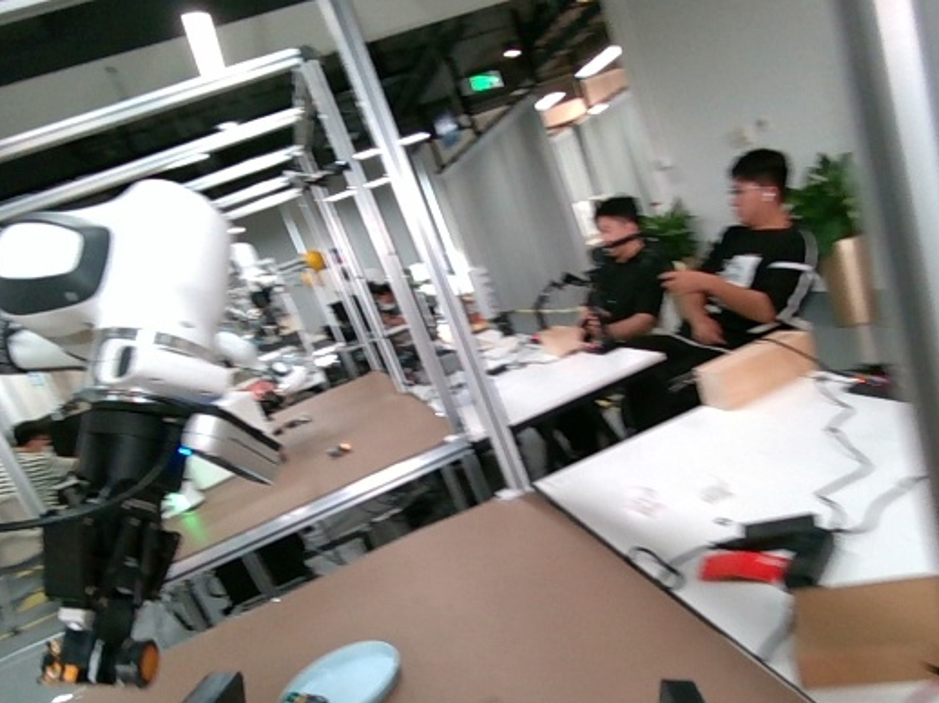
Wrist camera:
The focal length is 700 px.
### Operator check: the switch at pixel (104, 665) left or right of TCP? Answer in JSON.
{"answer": "left"}

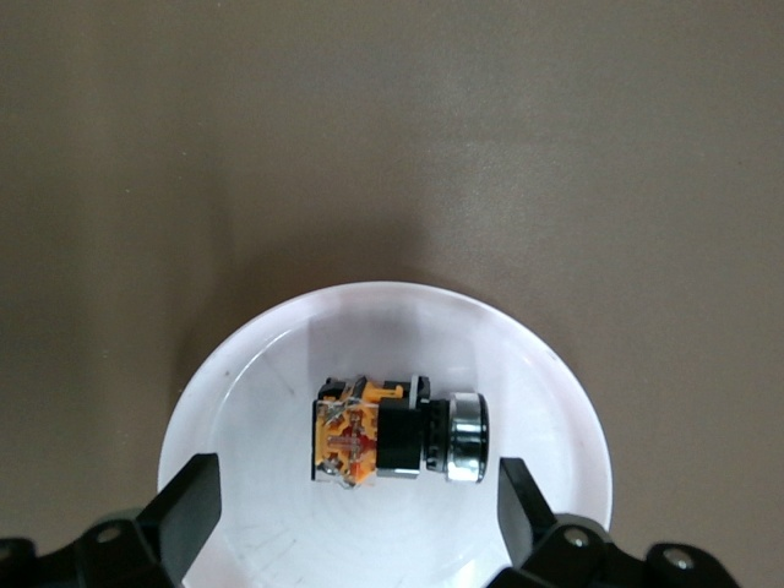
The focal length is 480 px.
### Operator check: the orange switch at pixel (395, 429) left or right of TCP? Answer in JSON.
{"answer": "right"}

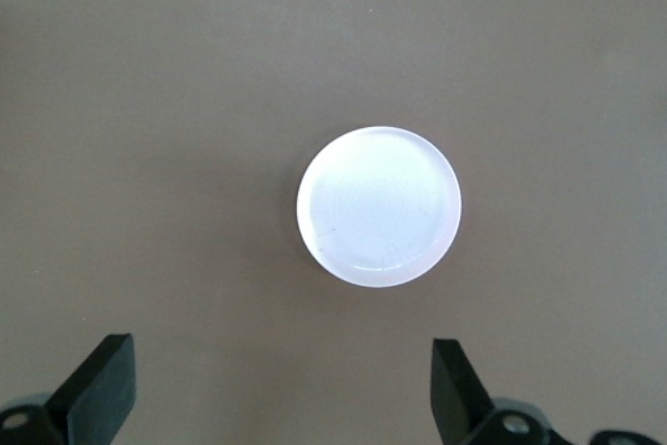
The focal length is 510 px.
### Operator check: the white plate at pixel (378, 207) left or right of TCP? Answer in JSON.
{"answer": "right"}

